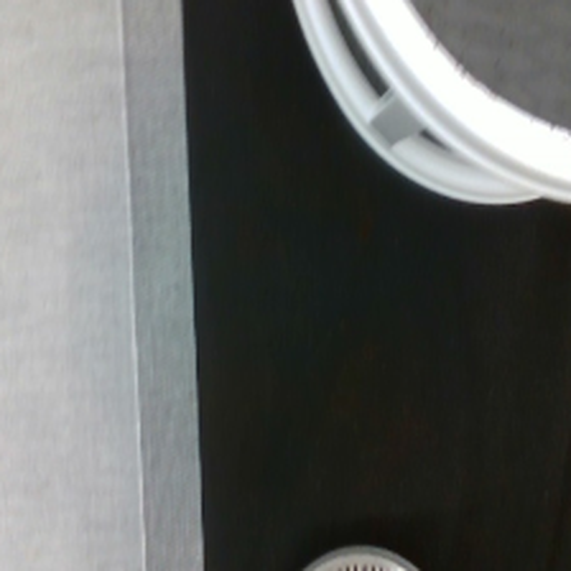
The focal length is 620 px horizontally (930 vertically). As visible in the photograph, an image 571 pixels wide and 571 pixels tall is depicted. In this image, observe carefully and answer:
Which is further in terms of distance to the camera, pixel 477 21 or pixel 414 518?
pixel 414 518

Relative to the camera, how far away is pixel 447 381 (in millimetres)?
450

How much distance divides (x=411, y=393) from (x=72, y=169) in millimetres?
263

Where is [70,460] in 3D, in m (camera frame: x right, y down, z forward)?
(-0.161, 0.083, 0.452)

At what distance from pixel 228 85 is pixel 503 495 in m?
0.28

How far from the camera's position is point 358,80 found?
419 mm

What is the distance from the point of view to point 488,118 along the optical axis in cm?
26.5

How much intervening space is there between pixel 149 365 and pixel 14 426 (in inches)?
3.93

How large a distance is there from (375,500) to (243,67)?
227mm

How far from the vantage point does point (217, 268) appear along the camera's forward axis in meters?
0.45

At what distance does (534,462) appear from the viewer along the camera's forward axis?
453 millimetres

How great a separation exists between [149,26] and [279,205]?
0.12m

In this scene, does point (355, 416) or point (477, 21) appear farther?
point (355, 416)

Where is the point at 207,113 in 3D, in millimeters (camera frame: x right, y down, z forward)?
(-61, -81, 441)

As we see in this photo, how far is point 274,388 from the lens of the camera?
17.70 inches

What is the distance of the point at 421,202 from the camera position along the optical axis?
444 millimetres

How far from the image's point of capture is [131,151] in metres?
0.44

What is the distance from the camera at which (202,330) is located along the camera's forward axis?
448 millimetres

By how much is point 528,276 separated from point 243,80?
8.73 inches

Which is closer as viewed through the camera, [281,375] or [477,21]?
[477,21]

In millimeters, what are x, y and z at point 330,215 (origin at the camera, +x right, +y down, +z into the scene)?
(25, -34, 444)
